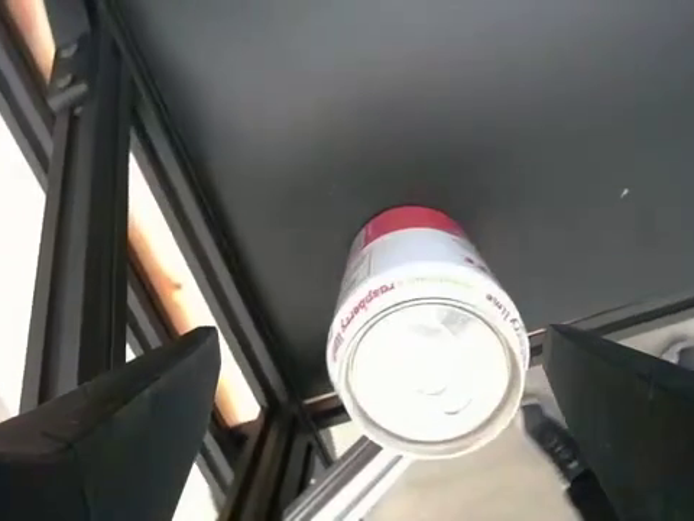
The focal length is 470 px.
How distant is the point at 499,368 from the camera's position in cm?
14.9

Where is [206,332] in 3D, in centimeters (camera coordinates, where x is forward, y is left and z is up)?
(9.7, 3.0, -1.5)

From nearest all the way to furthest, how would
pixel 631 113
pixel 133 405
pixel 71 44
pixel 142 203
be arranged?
pixel 133 405 → pixel 71 44 → pixel 631 113 → pixel 142 203

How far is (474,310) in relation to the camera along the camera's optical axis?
0.478 ft

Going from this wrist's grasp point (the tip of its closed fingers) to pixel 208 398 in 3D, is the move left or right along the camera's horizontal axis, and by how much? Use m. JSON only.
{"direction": "left", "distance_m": 0.037}

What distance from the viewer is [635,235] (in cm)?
25.1

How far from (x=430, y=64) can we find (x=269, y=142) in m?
0.09

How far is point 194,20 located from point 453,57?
0.433 ft

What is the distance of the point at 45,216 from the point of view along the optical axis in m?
0.17

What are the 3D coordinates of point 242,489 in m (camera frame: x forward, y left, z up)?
(0.230, 0.052, -0.114)

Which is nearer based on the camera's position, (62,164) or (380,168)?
(62,164)

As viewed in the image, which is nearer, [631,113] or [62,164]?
[62,164]

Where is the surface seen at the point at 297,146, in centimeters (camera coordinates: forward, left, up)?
(25.5, 2.7, 6.2)

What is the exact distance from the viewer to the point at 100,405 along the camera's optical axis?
0.212 ft

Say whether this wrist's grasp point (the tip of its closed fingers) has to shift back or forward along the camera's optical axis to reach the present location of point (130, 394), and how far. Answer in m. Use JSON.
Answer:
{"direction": "back", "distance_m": 0.041}

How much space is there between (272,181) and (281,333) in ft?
0.31

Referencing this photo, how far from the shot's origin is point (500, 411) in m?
0.15

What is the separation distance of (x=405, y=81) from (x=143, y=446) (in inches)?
8.45

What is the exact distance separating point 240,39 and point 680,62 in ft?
0.70

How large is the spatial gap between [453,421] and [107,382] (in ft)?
0.39

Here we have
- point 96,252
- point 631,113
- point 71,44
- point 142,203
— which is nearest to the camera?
point 96,252

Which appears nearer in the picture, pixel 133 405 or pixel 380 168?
pixel 133 405

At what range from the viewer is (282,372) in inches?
11.51

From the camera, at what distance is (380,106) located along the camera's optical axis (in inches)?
9.60

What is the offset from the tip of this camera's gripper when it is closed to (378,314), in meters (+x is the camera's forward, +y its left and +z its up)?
(0.041, -0.002, 0.003)

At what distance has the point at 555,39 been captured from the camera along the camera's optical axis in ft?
0.74

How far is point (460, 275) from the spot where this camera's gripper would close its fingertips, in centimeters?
5.2
